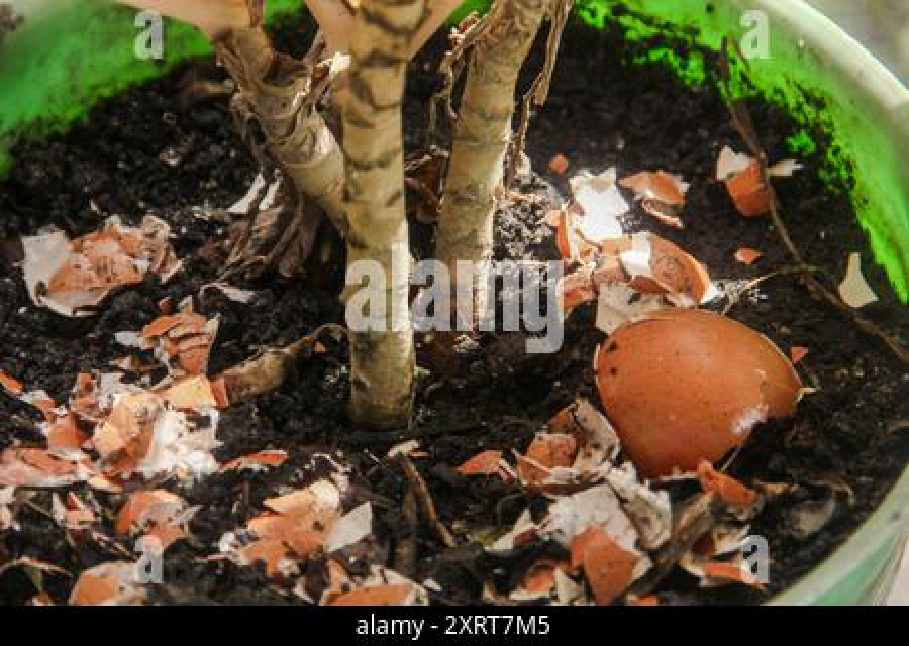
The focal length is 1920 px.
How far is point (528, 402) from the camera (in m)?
0.461
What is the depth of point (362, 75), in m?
0.376
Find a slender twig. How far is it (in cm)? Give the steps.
Pixel: (425, 499)
Endpoints: (400, 455), (451, 546)
Apparent size = √((451 - 400)² + (546 - 455)²) = 104 px
Actual size ≈ 2.3 cm
Distance from the camera = focal length × actual size / apparent size = 1920 × 2.3 / 104 = 42.5 cm
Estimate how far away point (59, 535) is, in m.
0.416
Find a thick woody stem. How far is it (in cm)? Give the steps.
Pixel: (287, 116)
Endpoints: (239, 29), (344, 229)
Apparent size = √((344 - 239)² + (229 - 29)²) = 226 px
Actual size ≈ 5.0 cm
Distance from the camera = focal length × actual size / apparent size = 1920 × 5.0 / 226 = 42.5 cm
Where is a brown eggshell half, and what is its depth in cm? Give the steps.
Pixel: (691, 386)
Endpoints: (600, 396), (796, 374)
Apparent size = √((796 - 600)² + (396 - 374)²) = 197 px
Actual size ≈ 4.4 cm
Distance from the camera = focal length × actual size / apparent size = 1920 × 4.4 / 197 = 42.9 cm
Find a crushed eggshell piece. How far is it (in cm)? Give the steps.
Pixel: (93, 263)
Endpoints: (25, 281), (168, 245)
Apparent size = √((168 - 25)² + (281 - 245)²) = 147 px
Actual size ≈ 3.8 cm
Distance from the camera = focal length × actual size / apparent size = 1920 × 3.8 / 147 = 49.6 cm
